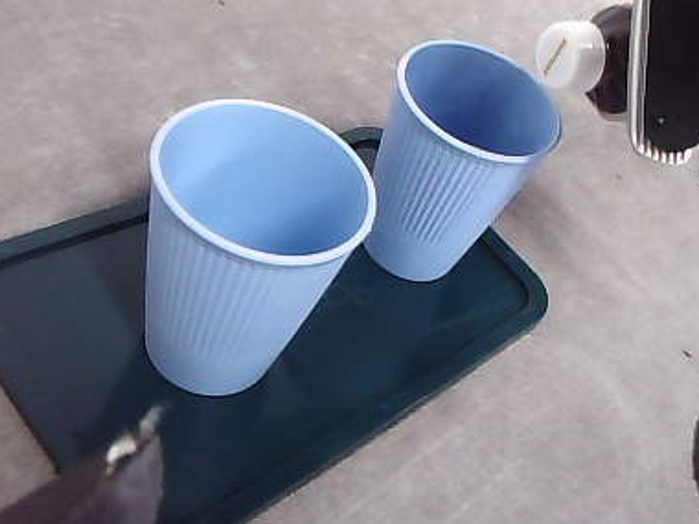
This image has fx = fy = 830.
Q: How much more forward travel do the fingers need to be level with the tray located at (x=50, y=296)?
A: 9.1 in
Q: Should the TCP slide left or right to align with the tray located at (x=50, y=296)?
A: left
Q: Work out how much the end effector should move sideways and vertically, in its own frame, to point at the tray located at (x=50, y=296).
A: 6.6 in to the left, then 3.1 in down
